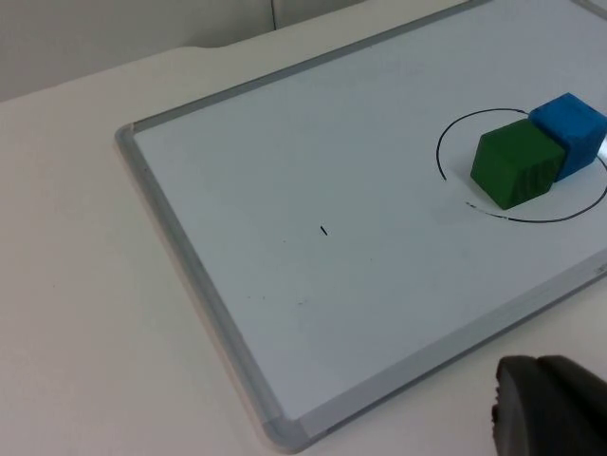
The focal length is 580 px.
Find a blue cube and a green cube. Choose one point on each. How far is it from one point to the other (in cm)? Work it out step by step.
Blue cube: at (579, 127), depth ≈ 49.7 cm
Green cube: at (519, 161), depth ≈ 47.7 cm
Difference across the image ≈ 6.5 cm
Depth difference = 49.7 − 47.7 = 2.0 cm
Total distance = √(difference across the image² + depth difference²) = √(6.5² + 2.0²) = 6.8 cm
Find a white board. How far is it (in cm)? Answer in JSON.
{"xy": [344, 313], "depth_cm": 45.2}
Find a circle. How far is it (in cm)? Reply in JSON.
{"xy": [477, 114], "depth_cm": 59.8}
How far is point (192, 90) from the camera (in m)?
0.661
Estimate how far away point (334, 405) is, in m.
0.404
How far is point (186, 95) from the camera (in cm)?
65.6
